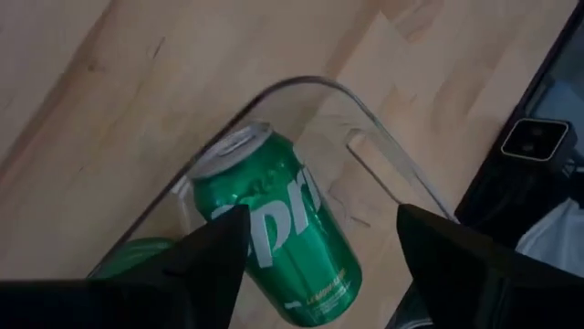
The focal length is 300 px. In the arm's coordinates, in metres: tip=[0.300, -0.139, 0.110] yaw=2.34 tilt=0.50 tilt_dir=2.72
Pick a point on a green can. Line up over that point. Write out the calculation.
Green can: pixel (273, 224)
Going straight down, the gripper lands at: (279, 195)
Gap right in the image ≈ -0.004 m
Gap up in the image ≈ -0.014 m
Image right, in the arm's axes = (cos(yaw), sin(yaw)) = (cos(2.34), sin(2.34)) = (-0.696, 0.718)
Image up, in the arm's axes = (-sin(yaw), cos(yaw)) = (-0.718, -0.696)
Move = gap right · image right + gap up · image up = -0.004 · (-0.696, 0.718) + (-0.014) · (-0.718, -0.696) = (0.013, 0.007) m
Goal = tip + move = (0.300, -0.139) + (0.013, 0.007) = (0.313, -0.132) m
Distance to move = √(0.013² + 0.007²) = 0.015 m
Lined up already (within 0.02 m)? 0.015 < 0.02, so yes
